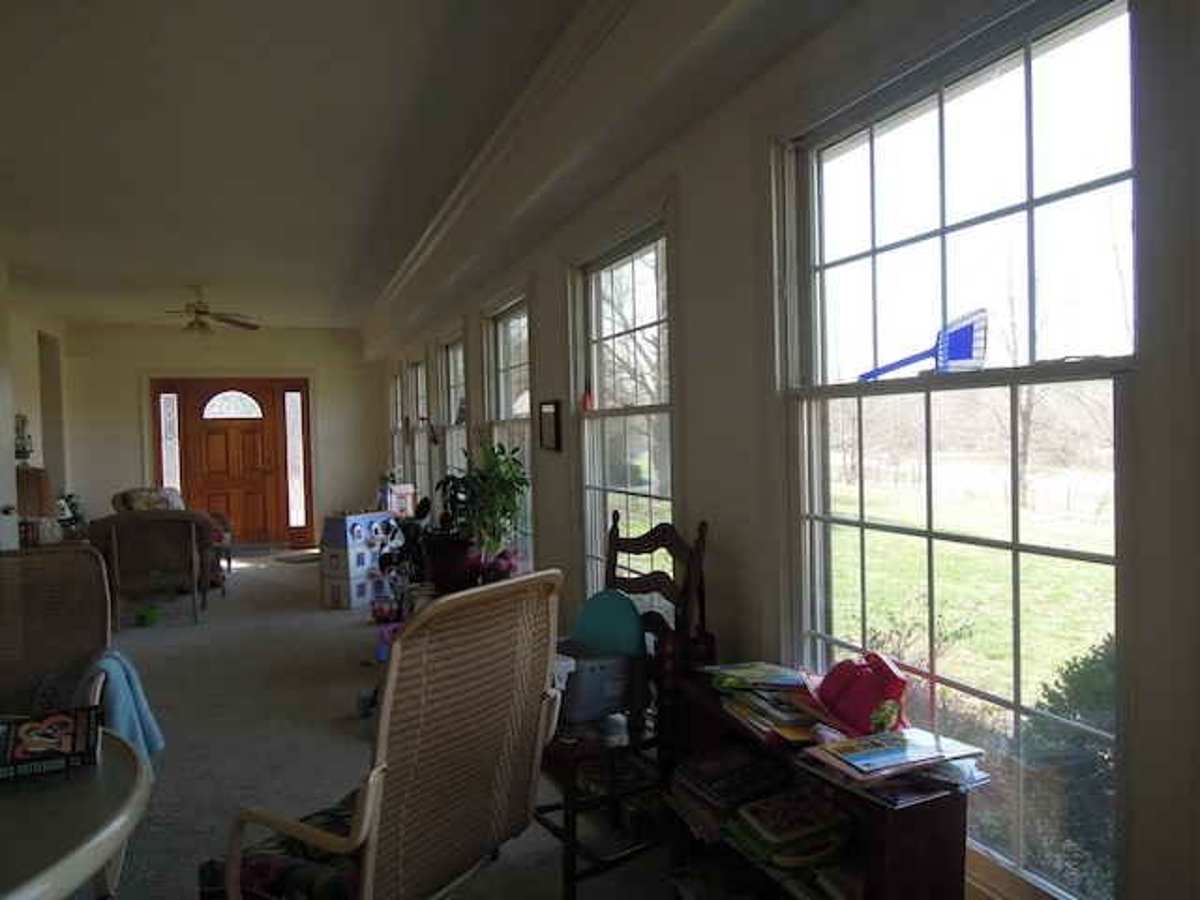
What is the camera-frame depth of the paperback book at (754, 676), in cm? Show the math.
Opposite edges: (707, 674), (804, 674)
Physical size across the line of sight ≈ 25.7 cm
Size in pixels = 804 - 707 = 97 px
Focal length ≈ 720 px
Distance = focal length * physical size / size in pixels = 720 * 25.7 / 97 = 190.8 cm
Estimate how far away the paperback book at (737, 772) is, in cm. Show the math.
Opposite edges: (673, 778), (788, 772)
Physical size across the line of sight ≈ 31.5 cm
Size in pixels = sqrt((788 - 673)^2 + (778 - 772)^2) = 115 px
Distance = focal length * physical size / size in pixels = 720 * 31.5 / 115 = 197.2 cm
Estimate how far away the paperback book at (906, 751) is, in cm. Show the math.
Opposite edges: (806, 750), (984, 755)
Physical size across the line of sight ≈ 35.7 cm
Size in pixels = sqrt((984 - 806)^2 + (755 - 750)^2) = 178 px
Distance = focal length * physical size / size in pixels = 720 * 35.7 / 178 = 144.4 cm
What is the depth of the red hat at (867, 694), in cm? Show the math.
Opposite edges: (814, 690), (906, 690)
Physical size across the line of sight ≈ 21.0 cm
Size in pixels = 906 - 814 = 92 px
Distance = focal length * physical size / size in pixels = 720 * 21.0 / 92 = 164.3 cm
